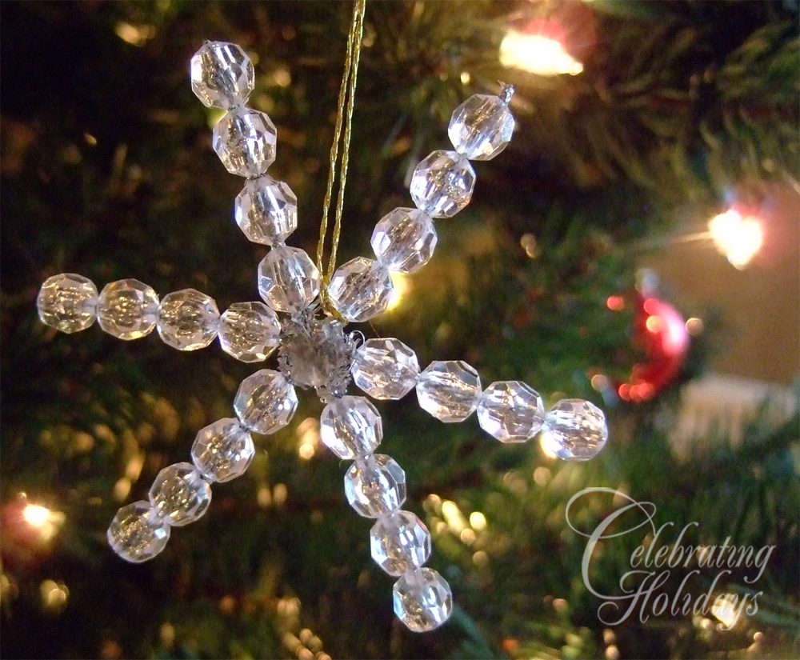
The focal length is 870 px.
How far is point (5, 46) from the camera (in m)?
0.156
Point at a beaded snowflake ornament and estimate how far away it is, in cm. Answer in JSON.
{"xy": [321, 342], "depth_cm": 12.5}
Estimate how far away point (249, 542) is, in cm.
16.3
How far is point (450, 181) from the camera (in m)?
0.125
